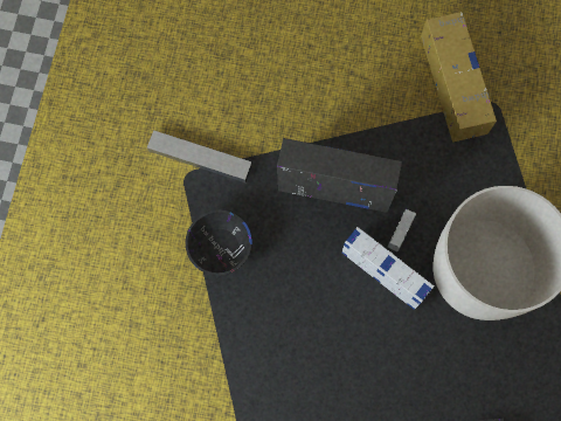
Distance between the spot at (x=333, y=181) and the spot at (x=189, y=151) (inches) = 8.4
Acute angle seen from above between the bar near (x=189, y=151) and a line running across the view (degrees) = 19
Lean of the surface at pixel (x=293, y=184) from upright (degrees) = 0
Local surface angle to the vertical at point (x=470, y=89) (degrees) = 90
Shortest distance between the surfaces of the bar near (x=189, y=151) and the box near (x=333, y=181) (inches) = 1.6
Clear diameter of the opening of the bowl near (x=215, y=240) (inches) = 3.1
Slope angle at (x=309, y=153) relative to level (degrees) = 0
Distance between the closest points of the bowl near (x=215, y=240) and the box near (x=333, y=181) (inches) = 2.6
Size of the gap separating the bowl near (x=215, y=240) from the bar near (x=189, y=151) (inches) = 2.2
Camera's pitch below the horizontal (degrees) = 76
